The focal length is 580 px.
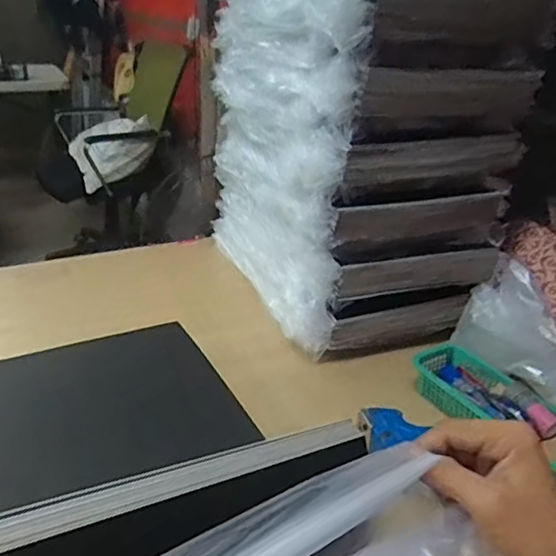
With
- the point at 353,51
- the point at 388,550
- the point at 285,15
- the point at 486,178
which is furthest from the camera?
the point at 486,178

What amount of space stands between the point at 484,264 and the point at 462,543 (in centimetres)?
61.7

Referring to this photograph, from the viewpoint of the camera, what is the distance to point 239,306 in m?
0.931

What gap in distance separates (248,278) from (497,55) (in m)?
0.535

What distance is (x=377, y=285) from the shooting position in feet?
2.680

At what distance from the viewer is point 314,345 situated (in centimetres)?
82.5

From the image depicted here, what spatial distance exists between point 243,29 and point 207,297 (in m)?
0.429

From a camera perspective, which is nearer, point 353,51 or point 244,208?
point 353,51

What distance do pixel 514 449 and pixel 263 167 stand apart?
0.649 m

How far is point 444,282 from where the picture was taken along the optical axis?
86.6cm

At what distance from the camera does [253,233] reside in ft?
3.274

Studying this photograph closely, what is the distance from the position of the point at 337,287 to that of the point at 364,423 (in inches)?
7.87

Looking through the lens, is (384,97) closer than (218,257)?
Yes

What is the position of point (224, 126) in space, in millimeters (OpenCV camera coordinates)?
(-98, -277, 1047)

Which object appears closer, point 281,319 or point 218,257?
point 281,319

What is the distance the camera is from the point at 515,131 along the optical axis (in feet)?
2.542

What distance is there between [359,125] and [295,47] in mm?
152

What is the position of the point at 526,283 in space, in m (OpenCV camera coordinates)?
(0.370, 0.008, 0.871)

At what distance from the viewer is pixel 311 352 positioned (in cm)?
83.0

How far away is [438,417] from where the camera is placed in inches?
30.18

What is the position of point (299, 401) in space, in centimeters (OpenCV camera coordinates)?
(2.8, 16.1, 77.1)

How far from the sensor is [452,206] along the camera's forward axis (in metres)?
0.843

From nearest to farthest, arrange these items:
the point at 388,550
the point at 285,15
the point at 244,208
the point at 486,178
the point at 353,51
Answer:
the point at 388,550 → the point at 353,51 → the point at 285,15 → the point at 486,178 → the point at 244,208
